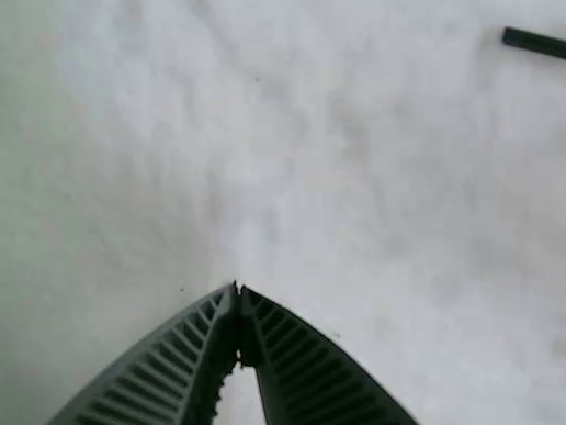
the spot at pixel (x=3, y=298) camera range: 15.4 cm
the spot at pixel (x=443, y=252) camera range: 13.9 cm
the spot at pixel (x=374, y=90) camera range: 13.3 cm
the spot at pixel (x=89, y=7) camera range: 13.7 cm
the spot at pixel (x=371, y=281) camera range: 14.2 cm
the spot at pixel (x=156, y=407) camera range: 8.5 cm
